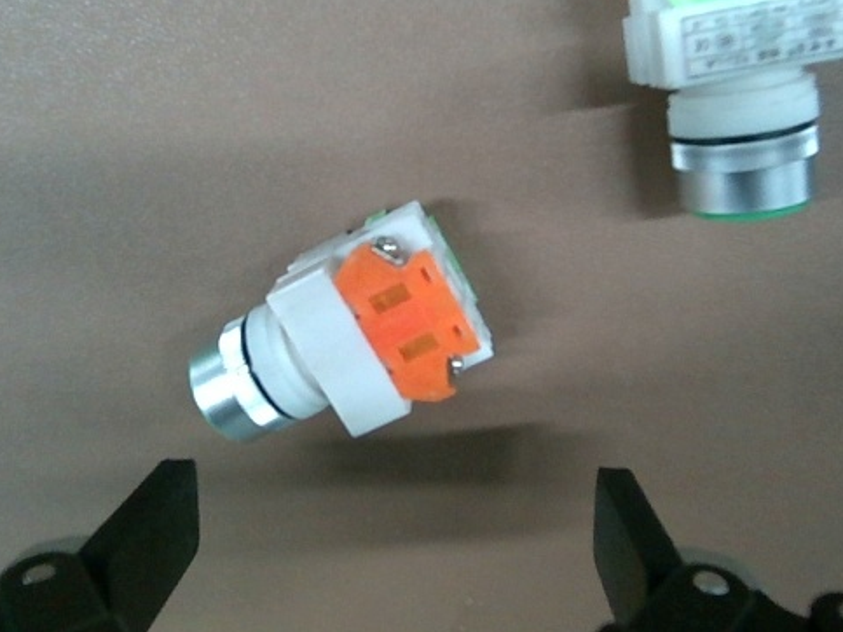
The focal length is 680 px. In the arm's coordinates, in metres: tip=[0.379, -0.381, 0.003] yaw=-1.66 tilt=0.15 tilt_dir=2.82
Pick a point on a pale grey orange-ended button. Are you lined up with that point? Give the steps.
Pale grey orange-ended button: at (342, 348)
Spot straight below the gripper: (403, 472)
Gap right in the picture ≈ -0.008 m
Gap up in the picture ≈ 0.047 m
Picture right, in the arm's axes = (cos(yaw), sin(yaw)) = (cos(-1.66), sin(-1.66)) = (-0.089, -0.996)
Picture up, in the arm's axes = (-sin(yaw), cos(yaw)) = (0.996, -0.089)
Move = gap right × picture right + gap up × picture up = -0.008 × (-0.089, -0.996) + 0.047 × (0.996, -0.089) = (0.048, 0.004) m
Goal = tip + move = (0.379, -0.381) + (0.048, 0.004) = (0.427, -0.377) m
Length of the move = √(0.048² + 0.004²) = 0.048 m
Lined up (within 0.02 m)? 0.048 ≥ 0.02, so no
